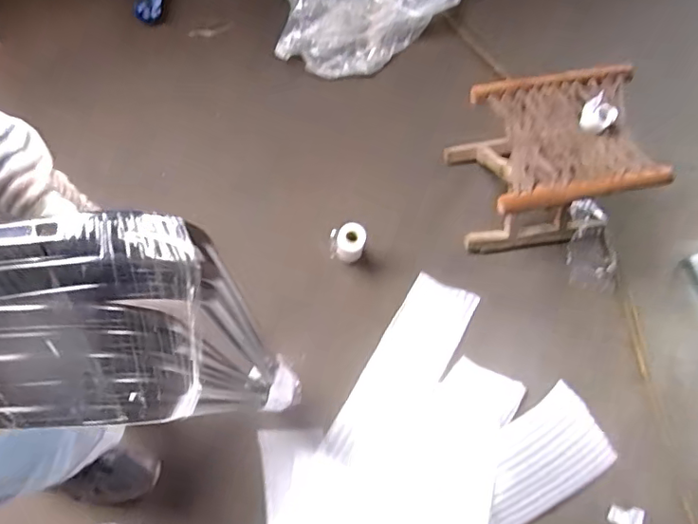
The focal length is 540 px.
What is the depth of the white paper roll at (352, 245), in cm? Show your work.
Opposite edges: (350, 221), (350, 263)
True span ≈ 8.5 cm
Span in the image = 263 − 221 = 42 px
Distance from the camera = focal length × true span ÷ span in the image = 540 × 8.5 ÷ 42 = 109.3 cm
